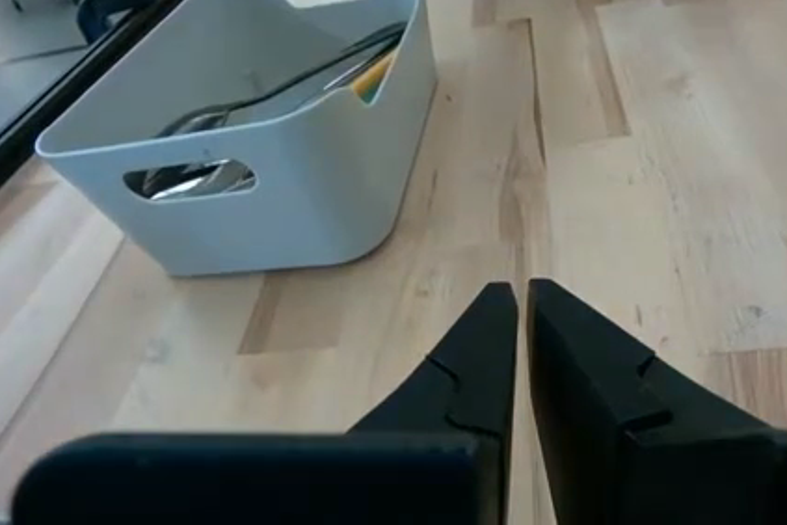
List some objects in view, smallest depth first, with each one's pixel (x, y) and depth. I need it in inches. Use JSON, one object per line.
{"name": "metal utensil", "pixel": [222, 175], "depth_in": 11.1}
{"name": "yellow handled tool", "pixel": [365, 84], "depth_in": 13.3}

